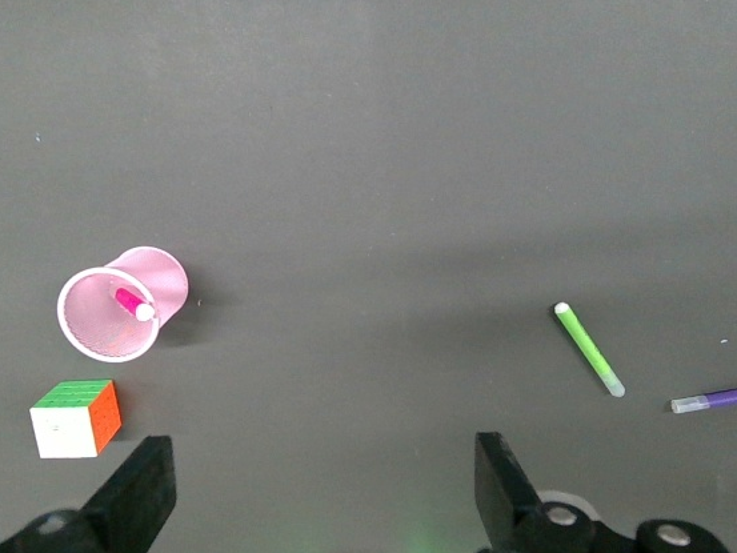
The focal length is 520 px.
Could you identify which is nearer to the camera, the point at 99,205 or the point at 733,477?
the point at 99,205

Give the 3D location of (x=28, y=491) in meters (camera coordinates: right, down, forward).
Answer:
(-0.409, 0.258, 0.610)

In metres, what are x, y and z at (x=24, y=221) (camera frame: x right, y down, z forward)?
(-0.355, -0.056, 0.521)

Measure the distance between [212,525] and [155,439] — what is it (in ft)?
1.857

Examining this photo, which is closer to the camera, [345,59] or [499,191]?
[345,59]

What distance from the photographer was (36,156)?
503 millimetres

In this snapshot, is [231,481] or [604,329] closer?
[604,329]

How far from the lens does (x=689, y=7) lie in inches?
18.81

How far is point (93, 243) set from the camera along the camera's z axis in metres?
0.529

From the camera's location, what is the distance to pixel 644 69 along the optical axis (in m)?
0.492

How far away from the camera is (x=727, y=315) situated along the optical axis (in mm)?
564

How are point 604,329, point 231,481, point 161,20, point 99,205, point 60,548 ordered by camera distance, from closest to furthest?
point 60,548
point 161,20
point 99,205
point 604,329
point 231,481

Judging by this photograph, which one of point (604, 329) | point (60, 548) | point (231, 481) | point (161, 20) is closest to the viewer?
point (60, 548)

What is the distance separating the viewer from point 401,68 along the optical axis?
488 millimetres

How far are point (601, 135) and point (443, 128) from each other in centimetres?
15.7

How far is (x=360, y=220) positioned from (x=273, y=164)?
0.337 ft

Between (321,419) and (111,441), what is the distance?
24.8 cm

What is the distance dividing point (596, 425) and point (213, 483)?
454mm

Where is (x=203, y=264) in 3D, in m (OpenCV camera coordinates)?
(-0.173, -0.013, 0.538)

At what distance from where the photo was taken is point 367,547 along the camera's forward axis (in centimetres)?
64.0

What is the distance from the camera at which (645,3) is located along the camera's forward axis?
47.6cm

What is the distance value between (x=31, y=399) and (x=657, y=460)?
0.730m

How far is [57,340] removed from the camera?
0.558m
